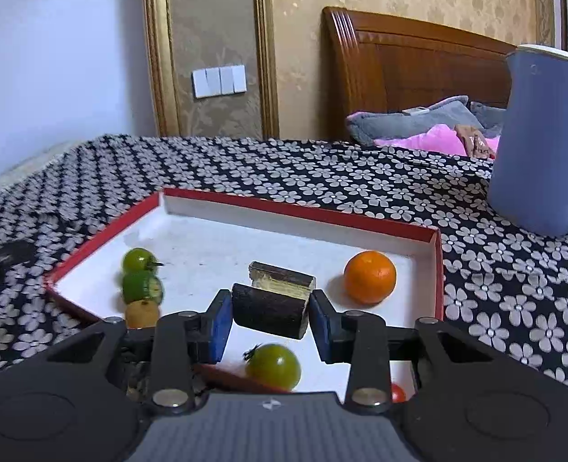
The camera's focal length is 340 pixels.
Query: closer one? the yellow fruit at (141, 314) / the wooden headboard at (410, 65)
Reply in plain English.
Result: The yellow fruit is nearer the lens.
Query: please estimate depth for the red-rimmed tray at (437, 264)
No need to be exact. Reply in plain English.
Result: I'd estimate 0.26m.
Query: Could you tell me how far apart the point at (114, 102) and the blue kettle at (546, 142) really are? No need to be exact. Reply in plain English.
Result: It's about 1.12m.
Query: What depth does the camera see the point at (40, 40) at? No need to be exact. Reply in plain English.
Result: 0.71m.
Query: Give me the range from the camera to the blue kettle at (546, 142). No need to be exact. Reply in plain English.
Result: Maybe 0.31m.
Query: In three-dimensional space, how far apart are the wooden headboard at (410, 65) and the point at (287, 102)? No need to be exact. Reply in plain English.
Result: Somewhere around 0.55m.
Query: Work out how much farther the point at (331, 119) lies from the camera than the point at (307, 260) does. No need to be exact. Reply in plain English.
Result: I'd say 0.93m.
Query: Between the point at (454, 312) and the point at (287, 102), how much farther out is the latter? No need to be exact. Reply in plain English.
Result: The point at (287, 102) is 0.91m farther back.
